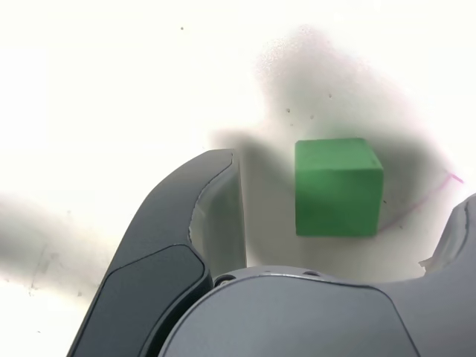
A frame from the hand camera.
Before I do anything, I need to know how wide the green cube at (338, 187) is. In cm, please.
I'd say 4.0 centimeters.
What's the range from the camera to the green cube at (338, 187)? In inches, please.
That's 5.4 inches.
